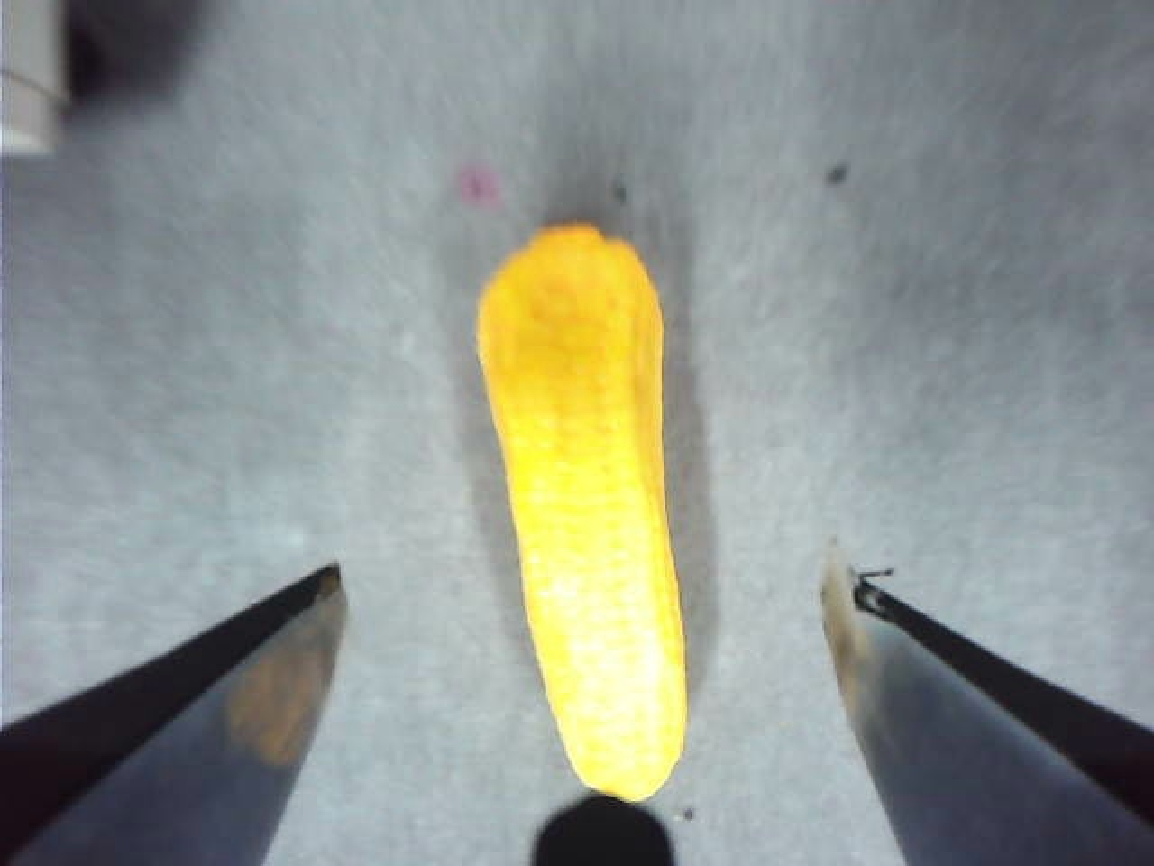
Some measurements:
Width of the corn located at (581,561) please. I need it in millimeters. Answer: I'd estimate 34 mm.
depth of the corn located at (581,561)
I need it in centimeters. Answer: 17.4 cm, roughly.
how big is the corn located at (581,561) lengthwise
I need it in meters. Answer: 0.128 m.
